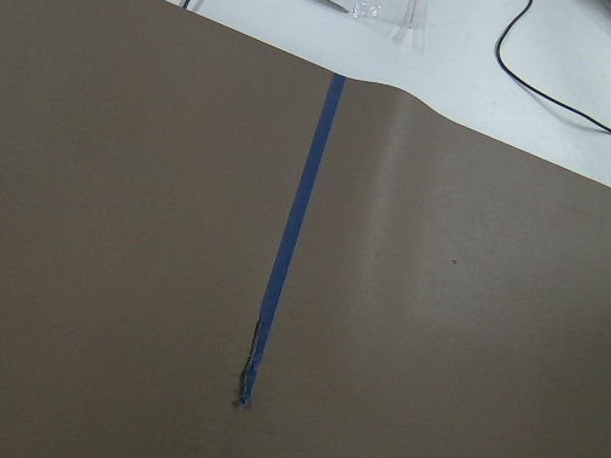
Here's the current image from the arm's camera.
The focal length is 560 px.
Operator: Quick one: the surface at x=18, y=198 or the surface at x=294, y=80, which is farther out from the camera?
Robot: The surface at x=294, y=80
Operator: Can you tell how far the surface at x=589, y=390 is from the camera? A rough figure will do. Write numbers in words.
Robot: Forty centimetres
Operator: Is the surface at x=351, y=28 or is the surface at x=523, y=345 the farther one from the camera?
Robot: The surface at x=351, y=28
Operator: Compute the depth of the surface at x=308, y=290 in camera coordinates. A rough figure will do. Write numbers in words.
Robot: Thirty-seven centimetres
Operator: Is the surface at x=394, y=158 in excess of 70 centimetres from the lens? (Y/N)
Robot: N
